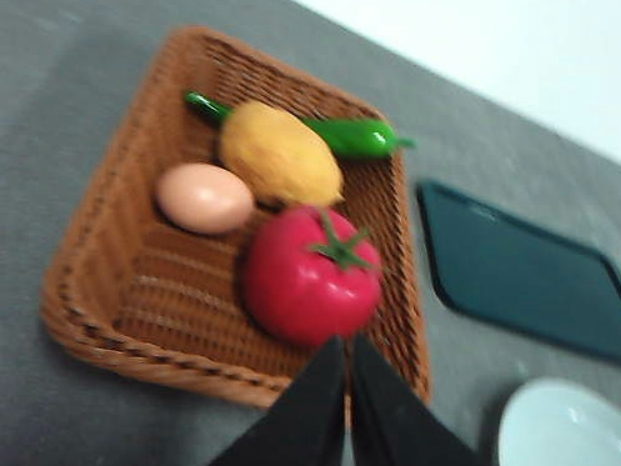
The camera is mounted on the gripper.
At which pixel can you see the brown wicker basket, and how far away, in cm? (101,302), 28.6cm
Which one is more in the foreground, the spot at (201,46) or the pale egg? the pale egg
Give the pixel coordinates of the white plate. (589,452)
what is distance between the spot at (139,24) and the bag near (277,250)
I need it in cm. not in frame
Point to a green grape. no green grape visible
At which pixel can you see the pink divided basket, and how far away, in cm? not in view
